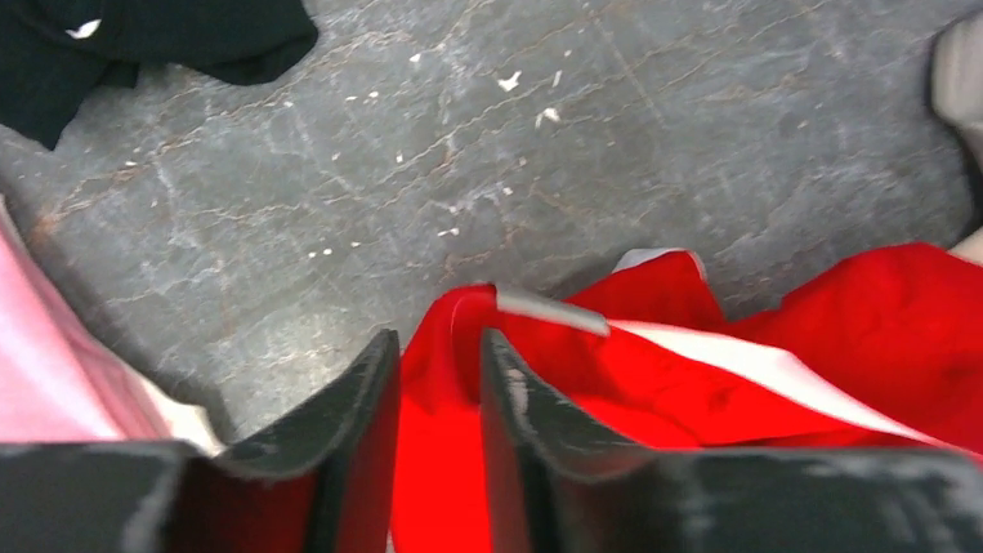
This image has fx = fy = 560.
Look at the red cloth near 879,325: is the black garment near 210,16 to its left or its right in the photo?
left
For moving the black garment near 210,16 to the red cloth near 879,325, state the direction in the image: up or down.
down
